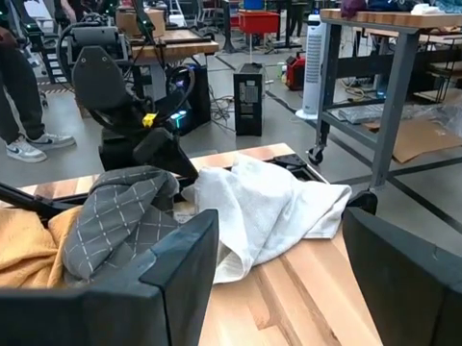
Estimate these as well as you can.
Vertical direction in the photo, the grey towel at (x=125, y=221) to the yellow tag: up.
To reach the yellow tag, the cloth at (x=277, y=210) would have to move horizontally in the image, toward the left.
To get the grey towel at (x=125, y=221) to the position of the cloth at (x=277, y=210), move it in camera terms 0.232 m right, 0.010 m up and 0.060 m forward.
